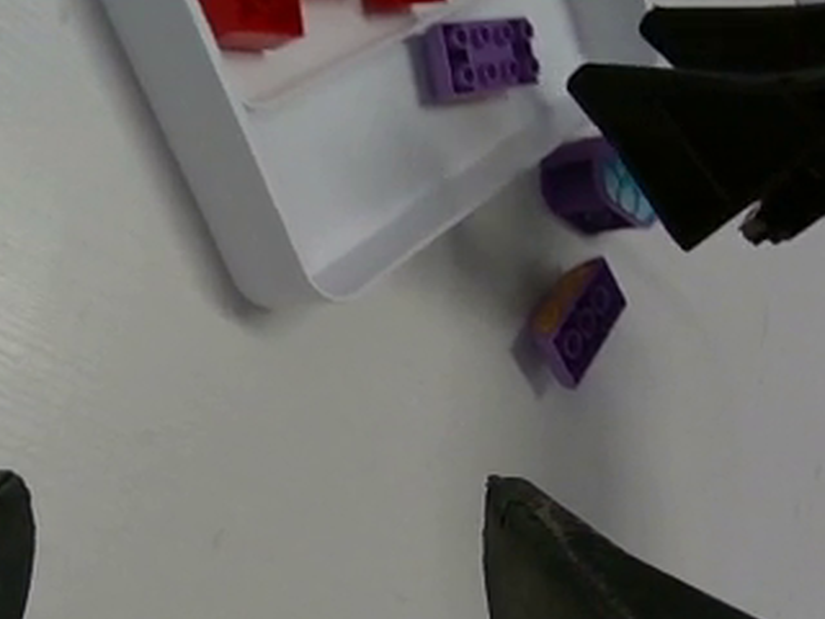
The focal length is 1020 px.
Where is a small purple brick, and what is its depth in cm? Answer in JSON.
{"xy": [578, 323], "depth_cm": 48.7}
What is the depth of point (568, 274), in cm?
50.2
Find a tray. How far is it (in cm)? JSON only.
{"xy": [143, 65], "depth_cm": 34.8}
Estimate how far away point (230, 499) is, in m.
0.380
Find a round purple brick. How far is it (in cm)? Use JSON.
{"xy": [599, 181], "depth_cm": 48.5}
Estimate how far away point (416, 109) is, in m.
0.444
